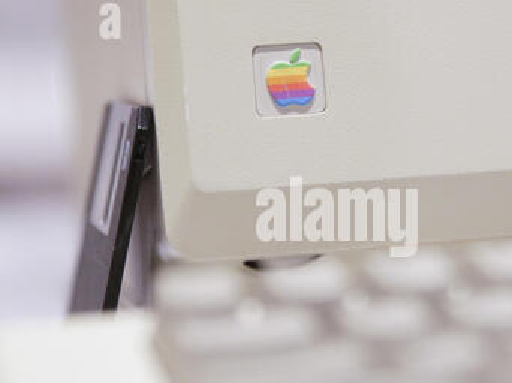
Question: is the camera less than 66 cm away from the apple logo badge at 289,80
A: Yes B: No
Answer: A

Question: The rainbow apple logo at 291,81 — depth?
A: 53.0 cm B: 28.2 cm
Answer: B

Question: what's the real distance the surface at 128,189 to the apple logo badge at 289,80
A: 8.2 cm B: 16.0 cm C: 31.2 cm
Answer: A

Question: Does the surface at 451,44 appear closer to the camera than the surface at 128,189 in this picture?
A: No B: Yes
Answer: B

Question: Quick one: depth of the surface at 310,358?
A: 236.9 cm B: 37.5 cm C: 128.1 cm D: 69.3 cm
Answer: B

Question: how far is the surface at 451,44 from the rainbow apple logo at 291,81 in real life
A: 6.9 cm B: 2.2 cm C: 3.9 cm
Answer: C

